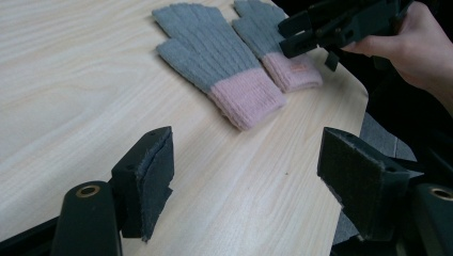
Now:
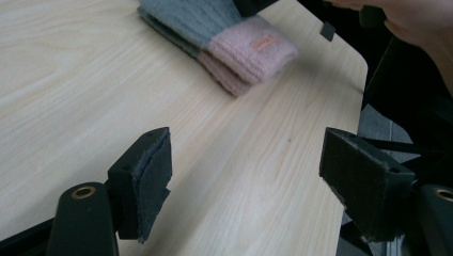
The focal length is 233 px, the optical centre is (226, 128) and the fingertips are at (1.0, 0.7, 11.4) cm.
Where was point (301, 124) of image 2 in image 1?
[299, 158]
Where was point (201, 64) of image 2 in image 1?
[211, 100]
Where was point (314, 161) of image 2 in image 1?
[308, 194]
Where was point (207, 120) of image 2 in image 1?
[212, 155]
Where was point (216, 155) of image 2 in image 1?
[219, 188]
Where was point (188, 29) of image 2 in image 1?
[194, 75]
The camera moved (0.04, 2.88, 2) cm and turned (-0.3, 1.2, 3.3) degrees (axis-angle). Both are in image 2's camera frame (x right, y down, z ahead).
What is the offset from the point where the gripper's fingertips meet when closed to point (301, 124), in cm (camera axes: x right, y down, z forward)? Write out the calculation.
Same point in image 1: (299, 158)
Lens distortion: small
Corrected for the turn = (299, 158) rotated by (0.3, -1.2, -3.3) degrees = (295, 152)
Shift in y = 152 - 124 = 28 px
Pixels from centre = 152 - 128 = 24 px
Depth = (focal length × move down - pixels from centre × move ahead) / shift = (233 × 2.88 - 24 × 2) / 28 = (671.04 - 48) / 28 = 623.04 / 28 = 22.3 cm
Right of the camera = (x - centre x) × depth / focal length = (301 - 226) × 22.3 / 233 = 7.2 cm
Down from the camera = (y - centre y) × depth / focal length = (124 - 128) × 22.3 / 233 = -0.4 cm
Offset = (right, down, depth) - fingertips = (7.2, -0.4, 22.3) - (1.0, 0.7, 11.4) = (6.2, -1.1, 10.9) cm
Would closing now pinch that exact spot? no
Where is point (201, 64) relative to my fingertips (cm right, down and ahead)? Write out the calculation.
Same point in image 1: (211, 100)
Lens distortion: small
Corrected for the turn = (211, 100) rotated by (0.3, -1.2, -3.3) degrees = (204, 100)
Shift in y = 100 - 64 = 36 px
Pixels from centre = 100 - 128 = -28 px
Depth = (focal length × move down - pixels from centre × move ahead) / shift = (233 × 2.88 - (-28) × 2) / 36 = (671.04 - (-56)) / 36 = 727.04 / 36 = 20.2 cm
Right of the camera = (x - centre x) × depth / focal length = (201 - 226) × 20.2 / 233 = -2.2 cm
Down from the camera = (y - centre y) × depth / focal length = (64 - 128) × 20.2 / 233 = -5.5 cm
Offset = (right, down, depth) - fingertips = (-2.2, -5.5, 20.2) - (1.0, 0.7, 11.4) = (-3.2, -6.2, 8.8) cm
Would closing now pinch that exact spot? no
